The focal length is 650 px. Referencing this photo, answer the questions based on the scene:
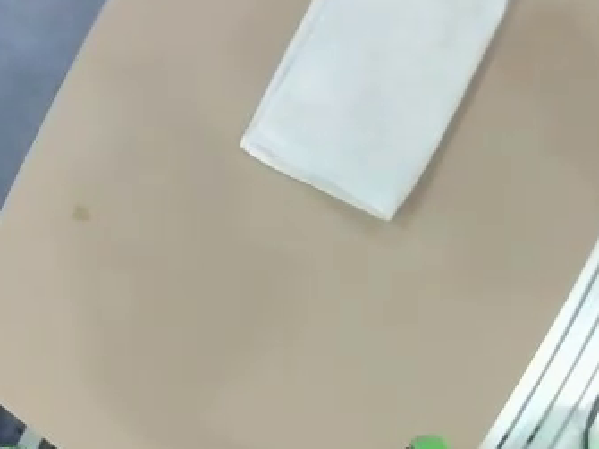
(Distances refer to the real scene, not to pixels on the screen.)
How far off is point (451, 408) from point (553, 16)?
1.375 ft

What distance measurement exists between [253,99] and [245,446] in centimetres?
36.7

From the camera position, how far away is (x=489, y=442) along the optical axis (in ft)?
2.461

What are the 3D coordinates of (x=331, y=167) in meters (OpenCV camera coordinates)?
(0.033, -0.058, 0.659)

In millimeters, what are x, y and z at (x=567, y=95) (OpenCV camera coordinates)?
(278, -135, 625)

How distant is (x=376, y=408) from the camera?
2.095 feet

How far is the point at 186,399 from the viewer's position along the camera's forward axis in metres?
0.670

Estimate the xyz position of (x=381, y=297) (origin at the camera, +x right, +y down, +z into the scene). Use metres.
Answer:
(0.083, 0.072, 0.644)

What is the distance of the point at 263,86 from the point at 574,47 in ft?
1.092

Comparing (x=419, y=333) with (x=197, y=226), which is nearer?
(x=419, y=333)

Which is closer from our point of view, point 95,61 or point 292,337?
point 292,337

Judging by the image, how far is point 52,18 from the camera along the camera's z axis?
5.565ft

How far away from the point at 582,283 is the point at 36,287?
0.651 metres

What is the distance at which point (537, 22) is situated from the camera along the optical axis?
633 millimetres

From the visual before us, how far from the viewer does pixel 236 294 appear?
0.668 meters

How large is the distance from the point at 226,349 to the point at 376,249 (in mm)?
187

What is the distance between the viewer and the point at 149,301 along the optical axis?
0.683 m

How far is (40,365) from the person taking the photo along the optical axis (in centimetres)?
70.0

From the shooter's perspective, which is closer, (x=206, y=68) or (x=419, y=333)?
(x=419, y=333)

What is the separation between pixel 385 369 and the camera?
64.0 cm

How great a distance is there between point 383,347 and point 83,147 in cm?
39.7
